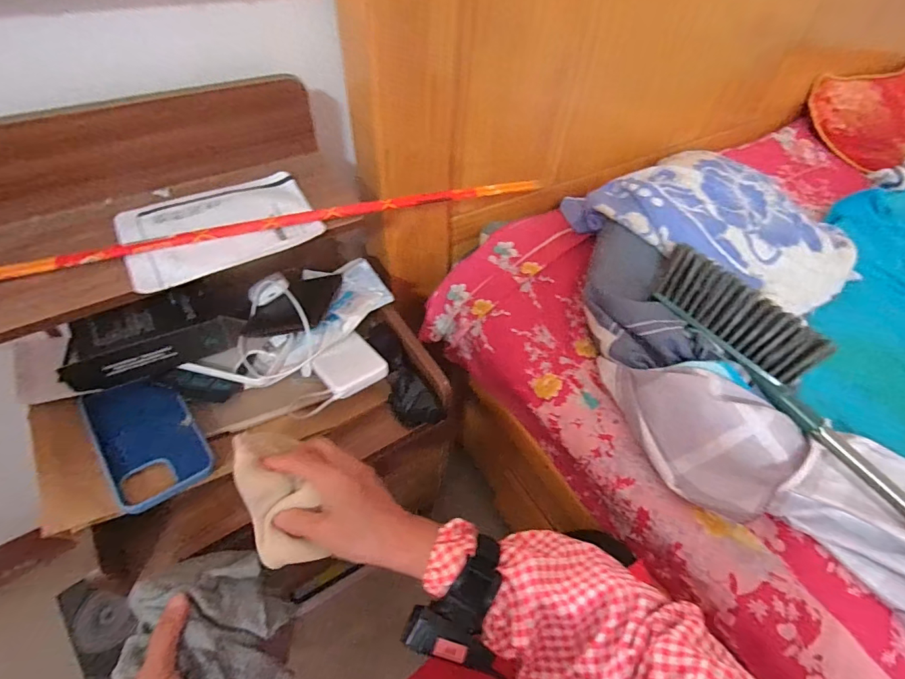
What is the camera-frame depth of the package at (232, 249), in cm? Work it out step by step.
Edges: (124, 262), (310, 205)
True span parallel to the image plane ≈ 19.4 cm
Span in the image = √((310 - 124)² + (262 - 205)²) = 195 px
Focal length ≈ 430 px
Depth = focal length × true span / span in the image = 430 × 19.4 / 195 = 42.8 cm
